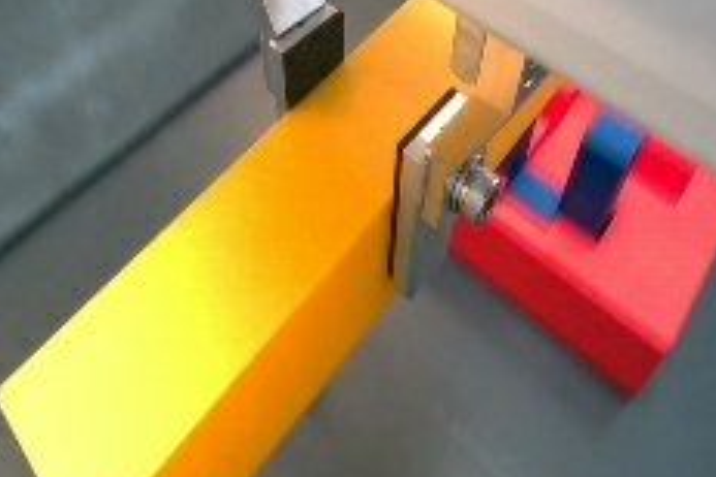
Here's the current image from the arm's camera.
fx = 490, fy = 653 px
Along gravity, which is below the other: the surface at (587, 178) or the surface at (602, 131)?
The surface at (587, 178)

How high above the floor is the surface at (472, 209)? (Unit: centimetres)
23.3 centimeters

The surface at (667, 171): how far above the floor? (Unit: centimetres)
4.2 centimeters

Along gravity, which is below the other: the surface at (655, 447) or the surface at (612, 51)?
The surface at (655, 447)

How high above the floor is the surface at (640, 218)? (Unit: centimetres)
5.5 centimeters

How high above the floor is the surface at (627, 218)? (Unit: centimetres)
5.5 centimeters

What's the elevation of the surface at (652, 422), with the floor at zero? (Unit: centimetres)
0.0 centimeters

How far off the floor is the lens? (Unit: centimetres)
32.4 centimeters

